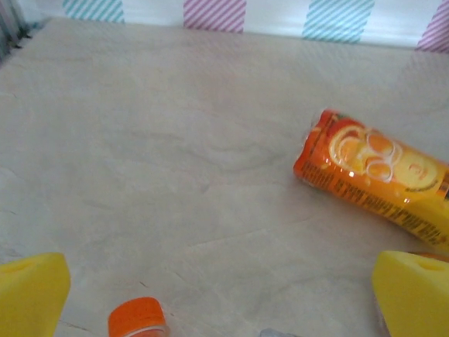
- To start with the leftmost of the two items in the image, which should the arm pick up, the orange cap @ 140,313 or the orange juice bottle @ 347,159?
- The orange cap
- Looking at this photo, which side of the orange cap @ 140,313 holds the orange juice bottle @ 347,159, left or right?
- Right
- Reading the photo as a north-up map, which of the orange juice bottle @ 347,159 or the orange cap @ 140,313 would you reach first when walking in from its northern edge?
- The orange juice bottle
